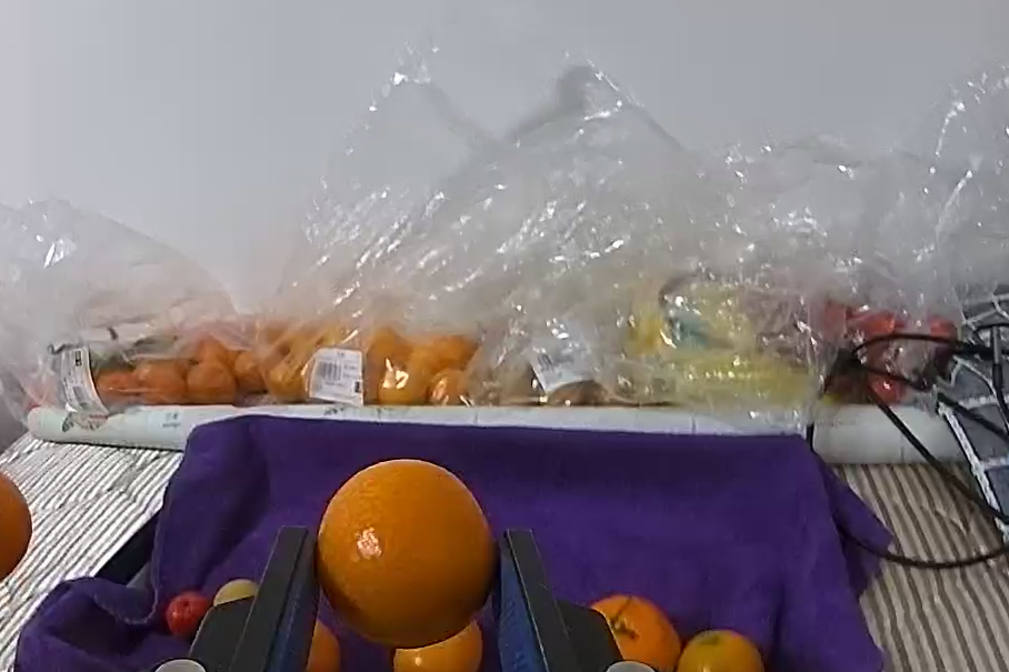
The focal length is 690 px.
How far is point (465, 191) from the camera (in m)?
0.47
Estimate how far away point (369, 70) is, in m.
0.47
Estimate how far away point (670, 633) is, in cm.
22.1
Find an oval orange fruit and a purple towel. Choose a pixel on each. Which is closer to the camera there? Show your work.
Oval orange fruit: at (407, 558), depth: about 10.6 cm
Purple towel: at (716, 528), depth: about 30.2 cm
Compare the depths: 10.6 < 30.2
Closer to the camera: oval orange fruit
